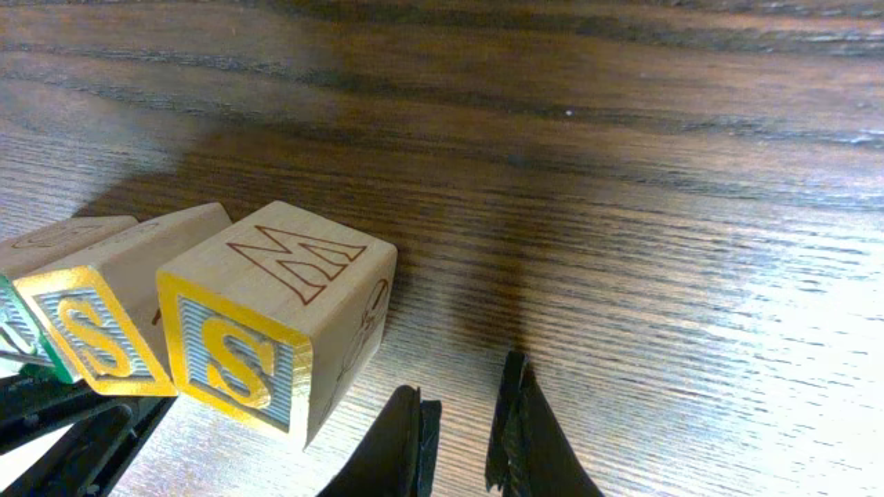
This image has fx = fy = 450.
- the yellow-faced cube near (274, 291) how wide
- 42 mm.
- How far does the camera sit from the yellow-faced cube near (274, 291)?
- 72 mm.
